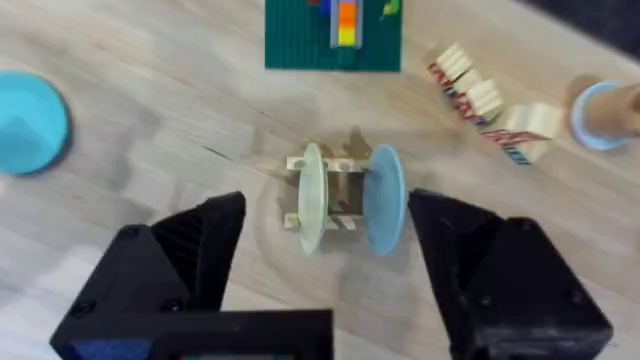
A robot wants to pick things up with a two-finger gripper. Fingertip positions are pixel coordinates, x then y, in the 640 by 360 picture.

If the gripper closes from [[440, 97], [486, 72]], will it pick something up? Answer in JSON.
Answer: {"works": true}

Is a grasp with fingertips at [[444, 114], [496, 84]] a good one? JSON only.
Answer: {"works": true}

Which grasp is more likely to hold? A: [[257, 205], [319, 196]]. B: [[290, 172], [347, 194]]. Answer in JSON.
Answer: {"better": "B", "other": "finger_hits_object"}

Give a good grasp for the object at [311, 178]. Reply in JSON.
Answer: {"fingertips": [[295, 197], [342, 200]]}

